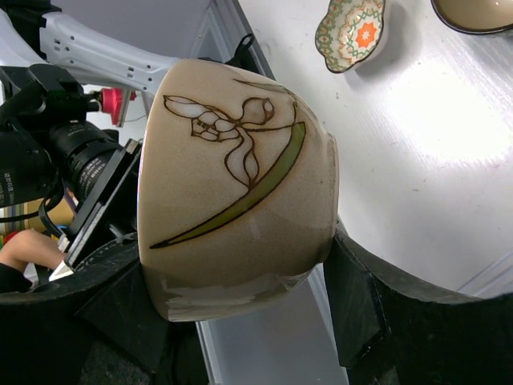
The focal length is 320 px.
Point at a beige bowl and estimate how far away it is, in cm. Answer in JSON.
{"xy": [239, 176], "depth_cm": 9.9}
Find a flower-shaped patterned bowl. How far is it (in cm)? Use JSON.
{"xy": [349, 35], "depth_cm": 39.2}
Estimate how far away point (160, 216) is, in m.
0.09
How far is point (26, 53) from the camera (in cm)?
34.9
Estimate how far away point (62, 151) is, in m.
0.25
